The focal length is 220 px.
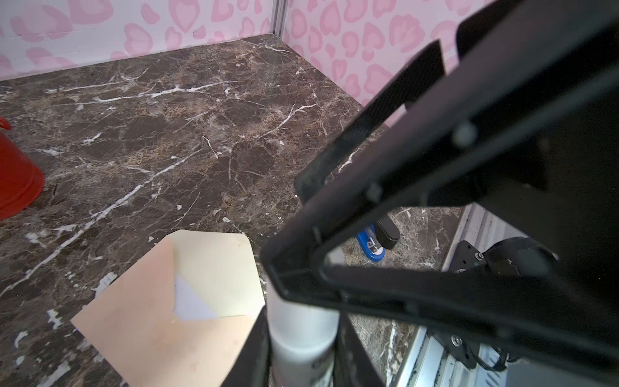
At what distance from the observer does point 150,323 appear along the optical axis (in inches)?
9.34

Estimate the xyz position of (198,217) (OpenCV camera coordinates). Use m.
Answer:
(-0.150, 0.033, 0.315)

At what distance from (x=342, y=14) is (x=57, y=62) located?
24.85 inches

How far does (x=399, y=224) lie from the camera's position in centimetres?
40.7

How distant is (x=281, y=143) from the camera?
0.436m

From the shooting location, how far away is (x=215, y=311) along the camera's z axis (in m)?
0.261

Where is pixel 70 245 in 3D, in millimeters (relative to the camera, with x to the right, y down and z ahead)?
(-274, 58, 257)

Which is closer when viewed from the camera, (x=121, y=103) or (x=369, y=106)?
(x=369, y=106)

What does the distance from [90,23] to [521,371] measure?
35.54 inches

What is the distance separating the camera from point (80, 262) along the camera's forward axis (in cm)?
25.1

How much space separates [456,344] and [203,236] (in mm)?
382

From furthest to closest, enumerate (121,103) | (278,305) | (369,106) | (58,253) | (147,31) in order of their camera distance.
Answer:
1. (147,31)
2. (121,103)
3. (58,253)
4. (369,106)
5. (278,305)

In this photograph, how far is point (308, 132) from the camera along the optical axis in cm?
47.7

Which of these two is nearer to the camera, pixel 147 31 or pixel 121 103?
pixel 121 103

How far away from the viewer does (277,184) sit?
14.98 inches

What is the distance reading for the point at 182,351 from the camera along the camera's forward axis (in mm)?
233

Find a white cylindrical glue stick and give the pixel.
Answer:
(301, 321)

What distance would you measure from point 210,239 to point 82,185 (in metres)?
0.187
